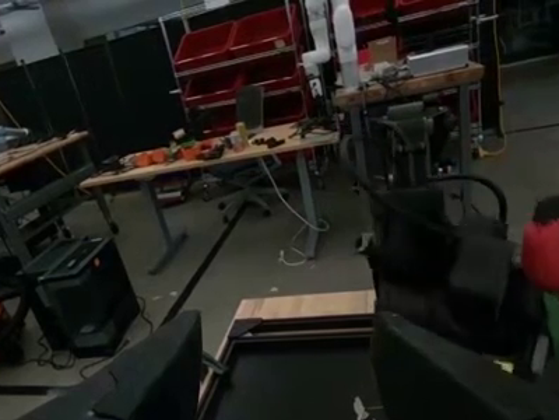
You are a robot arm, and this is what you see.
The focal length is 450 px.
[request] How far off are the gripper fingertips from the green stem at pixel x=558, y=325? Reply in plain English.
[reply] I estimate 12.1 inches.
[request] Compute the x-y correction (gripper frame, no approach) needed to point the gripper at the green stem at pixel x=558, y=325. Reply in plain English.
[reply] The gripper should go 8.4 inches to the right and 4.1 inches down.
